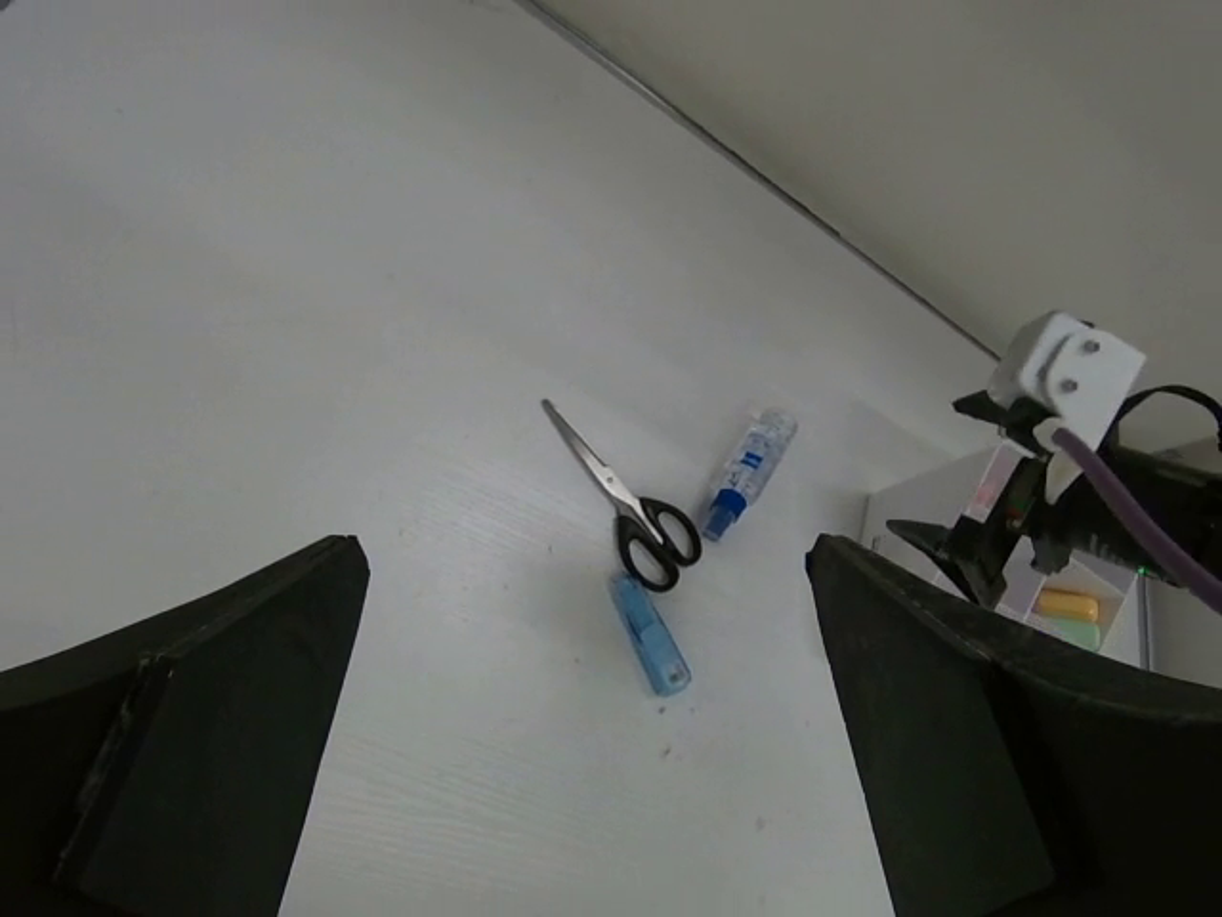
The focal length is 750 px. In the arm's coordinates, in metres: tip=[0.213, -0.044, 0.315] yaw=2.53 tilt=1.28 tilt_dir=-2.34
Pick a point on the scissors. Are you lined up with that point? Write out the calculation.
Scissors: at (638, 514)
Where the gripper would land, going straight down: (339, 673)
Gap right in the image ≈ 0.187 m
Gap up in the image ≈ 0.115 m
Image right, in the arm's axes = (cos(yaw), sin(yaw)) = (cos(2.53), sin(2.53)) = (-0.819, 0.574)
Image up, in the arm's axes = (-sin(yaw), cos(yaw)) = (-0.574, -0.819)
Move = gap right × image right + gap up × image up = 0.187 × (-0.819, 0.574) + 0.115 × (-0.574, -0.819) = (-0.219, 0.013) m
Target = tip + move = (0.213, -0.044) + (-0.219, 0.013) = (-0.006, -0.031) m
Distance to move = √((-0.219)² + 0.013²) = 0.219 m
Lined up (within 0.02 m)? 0.219 ≥ 0.02, so no
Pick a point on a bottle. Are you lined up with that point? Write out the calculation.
Bottle: at (753, 463)
Where the gripper would land, going straight down: (339, 673)
Gap right in the image ≈ 0.274 m
Gap up in the image ≈ 0.162 m
Image right, in the arm's axes = (cos(yaw), sin(yaw)) = (cos(2.53), sin(2.53)) = (-0.819, 0.574)
Image up, in the arm's axes = (-sin(yaw), cos(yaw)) = (-0.574, -0.819)
Move = gap right × image right + gap up × image up = 0.274 × (-0.819, 0.574) + 0.162 × (-0.574, -0.819) = (-0.317, 0.025) m
Target = tip + move = (0.213, -0.044) + (-0.317, 0.025) = (-0.104, -0.019) m
Distance to move = √((-0.317)² + 0.025²) = 0.318 m
Lined up (within 0.02 m)? 0.318 ≥ 0.02, so no
